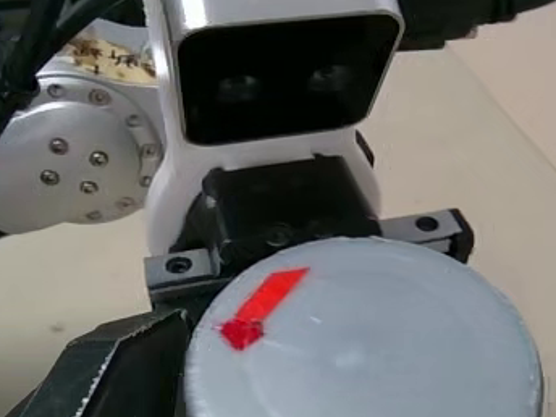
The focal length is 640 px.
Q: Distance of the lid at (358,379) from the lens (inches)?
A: 3.1 inches.
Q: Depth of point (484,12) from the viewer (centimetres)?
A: 14.2 centimetres.
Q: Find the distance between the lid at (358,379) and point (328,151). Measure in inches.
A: 3.5 inches.
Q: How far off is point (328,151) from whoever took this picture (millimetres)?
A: 160 millimetres.
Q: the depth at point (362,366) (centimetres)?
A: 8.1 centimetres.
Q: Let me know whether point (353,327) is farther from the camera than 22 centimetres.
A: No.
